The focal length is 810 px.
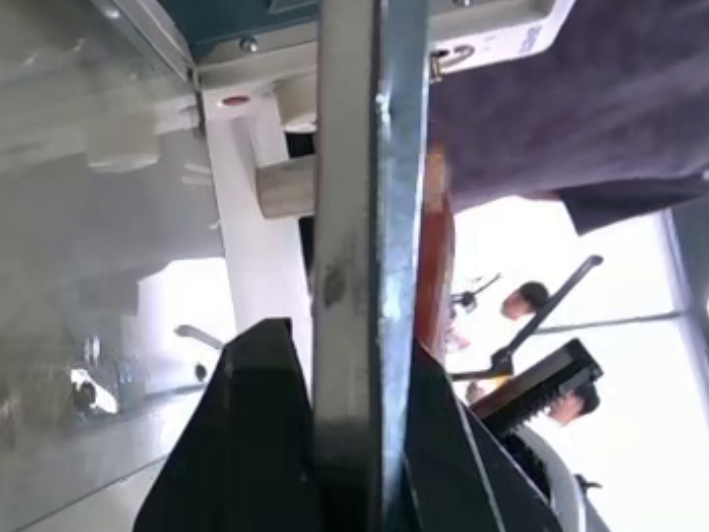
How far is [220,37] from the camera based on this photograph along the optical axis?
333 millimetres

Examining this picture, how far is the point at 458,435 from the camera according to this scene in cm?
7.0

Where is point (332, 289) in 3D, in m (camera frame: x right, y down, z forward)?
(-0.002, 0.002, 0.066)

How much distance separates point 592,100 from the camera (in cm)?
92.7

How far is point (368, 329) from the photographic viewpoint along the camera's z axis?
64mm

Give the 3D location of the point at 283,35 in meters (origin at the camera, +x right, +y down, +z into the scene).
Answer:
(-0.030, -0.096, 0.334)

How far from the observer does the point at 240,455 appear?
65 mm

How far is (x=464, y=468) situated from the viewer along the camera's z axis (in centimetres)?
6.7

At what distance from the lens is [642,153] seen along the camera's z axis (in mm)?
973

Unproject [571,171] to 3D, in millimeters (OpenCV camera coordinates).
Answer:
(249, -110, 973)

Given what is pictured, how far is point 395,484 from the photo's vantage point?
65 millimetres

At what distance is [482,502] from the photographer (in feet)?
0.211
